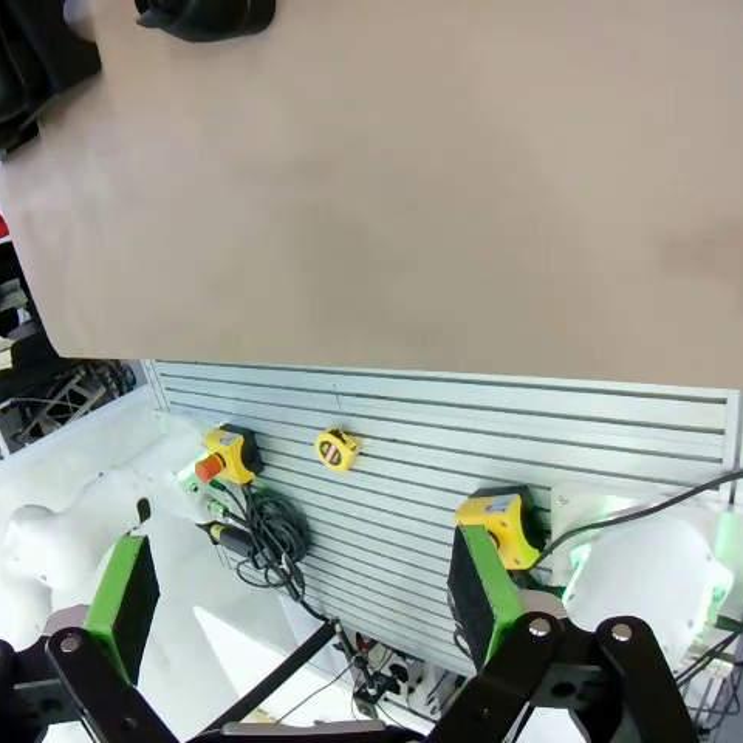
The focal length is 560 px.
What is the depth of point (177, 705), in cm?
200.1
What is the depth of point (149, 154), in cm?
56.2
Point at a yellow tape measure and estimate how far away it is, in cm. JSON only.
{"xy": [336, 448], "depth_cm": 75.4}
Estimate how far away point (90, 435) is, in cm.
205.1
